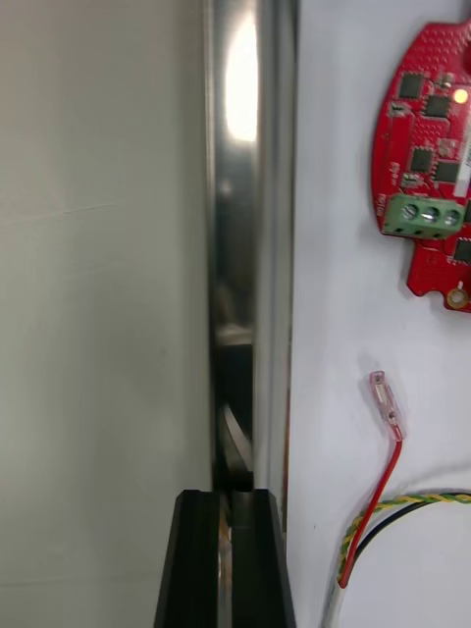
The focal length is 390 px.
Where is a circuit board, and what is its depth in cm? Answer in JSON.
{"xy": [432, 148], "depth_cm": 10.0}
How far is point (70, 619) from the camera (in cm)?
14.9
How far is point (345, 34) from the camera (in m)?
0.10
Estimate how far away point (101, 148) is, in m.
0.11
